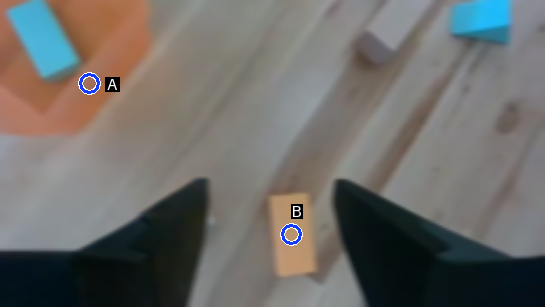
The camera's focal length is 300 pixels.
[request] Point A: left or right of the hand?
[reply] Left.
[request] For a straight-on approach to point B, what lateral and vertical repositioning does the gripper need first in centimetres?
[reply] Right 2 cm and down 9 cm.
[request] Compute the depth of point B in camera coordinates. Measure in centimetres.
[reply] About 23 cm.
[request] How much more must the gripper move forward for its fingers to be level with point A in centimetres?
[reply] About 10 cm.
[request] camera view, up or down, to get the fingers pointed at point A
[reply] Up.
